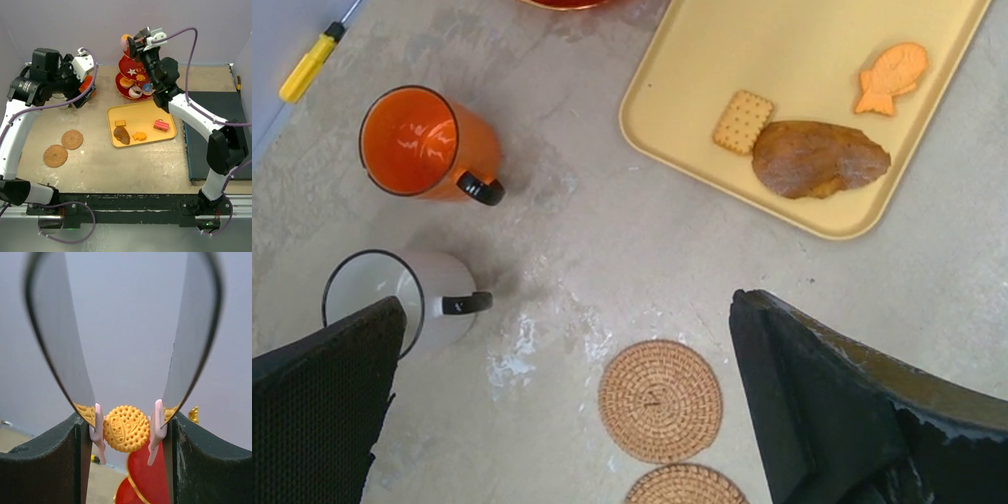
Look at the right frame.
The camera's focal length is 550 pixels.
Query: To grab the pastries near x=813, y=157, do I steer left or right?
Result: Right.
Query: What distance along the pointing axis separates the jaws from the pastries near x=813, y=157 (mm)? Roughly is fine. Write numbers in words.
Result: Two hundred twenty-six millimetres.
